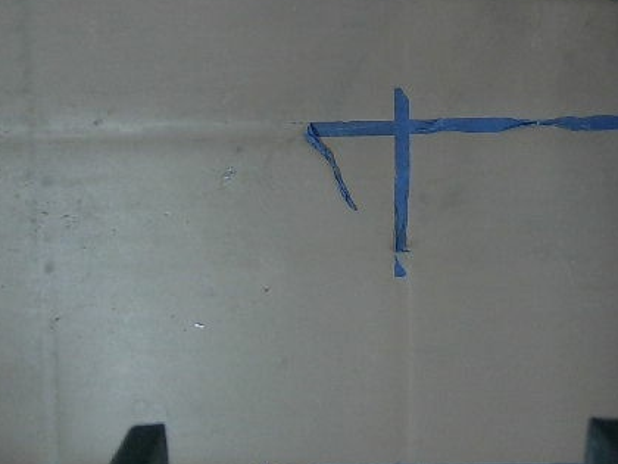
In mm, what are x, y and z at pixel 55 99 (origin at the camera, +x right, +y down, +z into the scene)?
(-172, -90, 464)

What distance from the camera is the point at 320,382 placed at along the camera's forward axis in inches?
19.00

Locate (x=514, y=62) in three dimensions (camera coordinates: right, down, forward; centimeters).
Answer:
(13.7, -11.3, 44.8)

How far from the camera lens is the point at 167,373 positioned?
1.597ft

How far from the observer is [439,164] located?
459 mm

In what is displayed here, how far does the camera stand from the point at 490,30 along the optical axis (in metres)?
0.445

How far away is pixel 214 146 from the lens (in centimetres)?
46.4

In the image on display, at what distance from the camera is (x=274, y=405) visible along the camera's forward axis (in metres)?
0.486

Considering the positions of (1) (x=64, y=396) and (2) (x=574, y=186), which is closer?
(2) (x=574, y=186)

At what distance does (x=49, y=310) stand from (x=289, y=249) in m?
0.173

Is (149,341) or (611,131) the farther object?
(149,341)

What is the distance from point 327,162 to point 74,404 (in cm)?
24.6

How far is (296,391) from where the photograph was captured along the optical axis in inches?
19.07

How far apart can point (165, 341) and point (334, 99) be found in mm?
204

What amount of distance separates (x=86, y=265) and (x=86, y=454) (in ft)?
0.443

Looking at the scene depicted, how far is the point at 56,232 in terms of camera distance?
1.563 feet

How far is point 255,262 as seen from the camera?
1.553 feet

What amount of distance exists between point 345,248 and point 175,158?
5.14 inches

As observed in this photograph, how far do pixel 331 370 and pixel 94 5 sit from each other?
29.6 centimetres

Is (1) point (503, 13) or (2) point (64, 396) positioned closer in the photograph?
(1) point (503, 13)

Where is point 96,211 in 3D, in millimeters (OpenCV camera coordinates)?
(-146, -14, 473)
